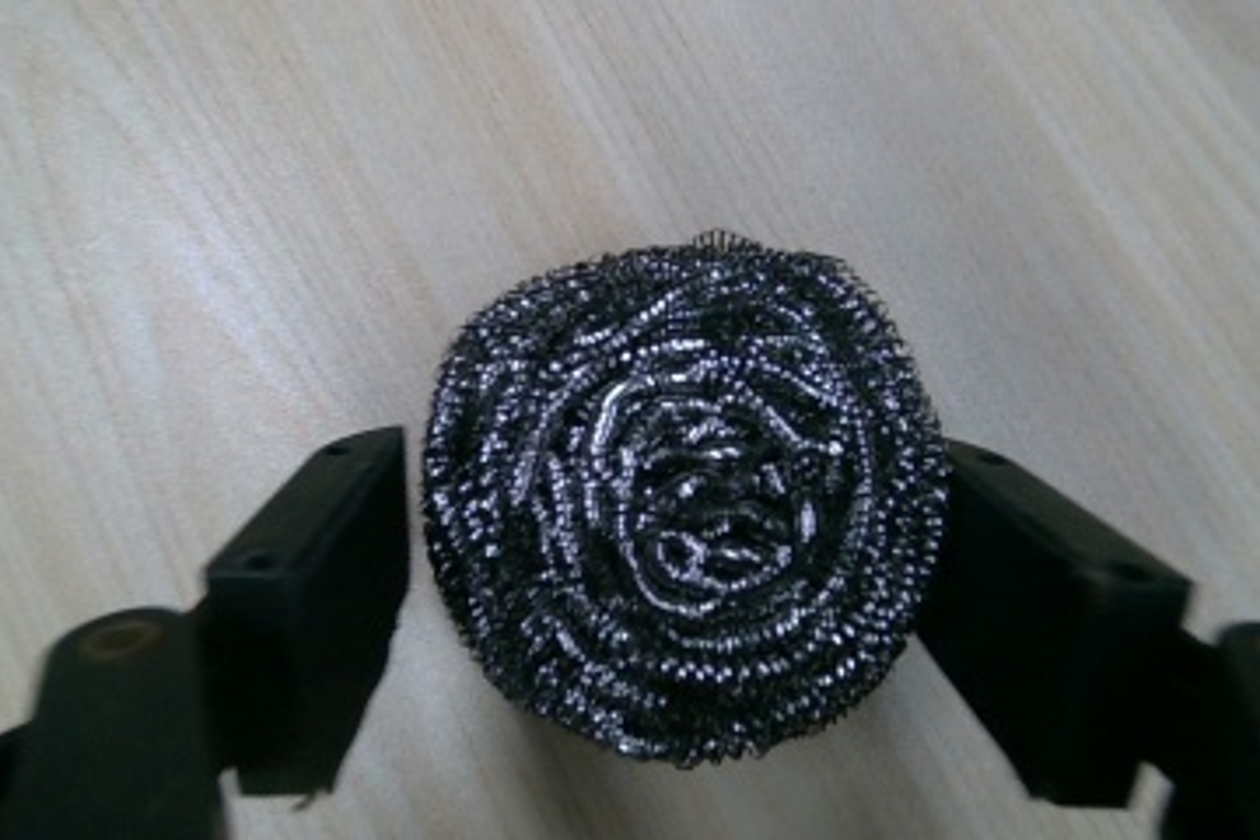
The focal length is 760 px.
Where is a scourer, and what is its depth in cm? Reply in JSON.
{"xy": [687, 463], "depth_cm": 6.5}
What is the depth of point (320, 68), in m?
0.117
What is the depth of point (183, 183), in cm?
11.7
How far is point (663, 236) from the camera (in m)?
0.114
